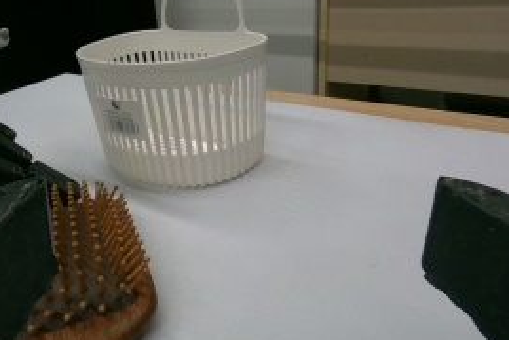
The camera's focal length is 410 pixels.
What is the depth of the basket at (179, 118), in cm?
31.6
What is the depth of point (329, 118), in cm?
42.9
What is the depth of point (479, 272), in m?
0.078
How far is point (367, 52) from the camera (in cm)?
139.6
